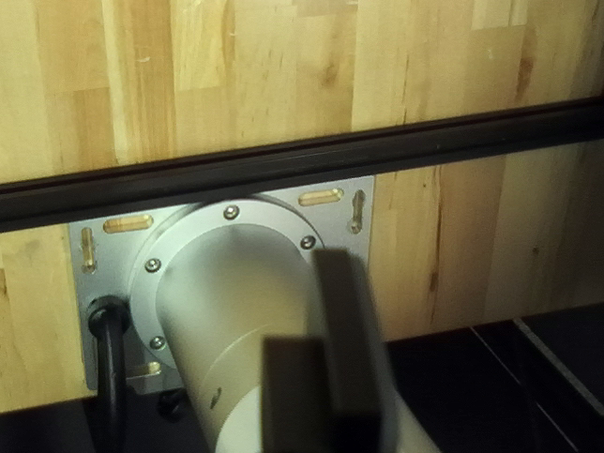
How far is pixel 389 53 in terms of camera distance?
584 millimetres

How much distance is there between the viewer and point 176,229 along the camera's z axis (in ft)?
1.828

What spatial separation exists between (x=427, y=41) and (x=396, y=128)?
53mm

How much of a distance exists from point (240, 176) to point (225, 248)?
0.065 meters

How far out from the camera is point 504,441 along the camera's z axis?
2.973 ft

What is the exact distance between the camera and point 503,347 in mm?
996

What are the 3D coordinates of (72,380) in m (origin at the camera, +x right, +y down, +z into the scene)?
(-0.145, 0.097, 0.613)

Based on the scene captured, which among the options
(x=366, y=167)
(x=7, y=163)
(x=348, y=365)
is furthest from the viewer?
(x=366, y=167)

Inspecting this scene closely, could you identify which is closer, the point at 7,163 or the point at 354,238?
the point at 7,163

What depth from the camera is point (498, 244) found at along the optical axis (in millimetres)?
676

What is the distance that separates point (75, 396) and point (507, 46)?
0.339 meters

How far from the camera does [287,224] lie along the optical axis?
1.983 ft

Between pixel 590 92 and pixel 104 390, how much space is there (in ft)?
1.158

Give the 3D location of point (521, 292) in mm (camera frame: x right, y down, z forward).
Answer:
(151, 47, 704)

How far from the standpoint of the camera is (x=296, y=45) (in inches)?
22.15

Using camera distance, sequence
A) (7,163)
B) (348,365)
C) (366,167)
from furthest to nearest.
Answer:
(366,167), (7,163), (348,365)

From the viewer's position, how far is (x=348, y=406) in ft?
0.354

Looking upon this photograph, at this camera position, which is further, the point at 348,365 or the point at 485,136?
the point at 485,136

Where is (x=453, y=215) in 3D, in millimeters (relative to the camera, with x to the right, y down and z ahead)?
(96, -6, 653)

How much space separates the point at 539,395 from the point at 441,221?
354 mm

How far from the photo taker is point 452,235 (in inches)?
26.01

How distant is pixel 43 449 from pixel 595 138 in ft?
1.766

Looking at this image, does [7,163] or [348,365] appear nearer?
[348,365]
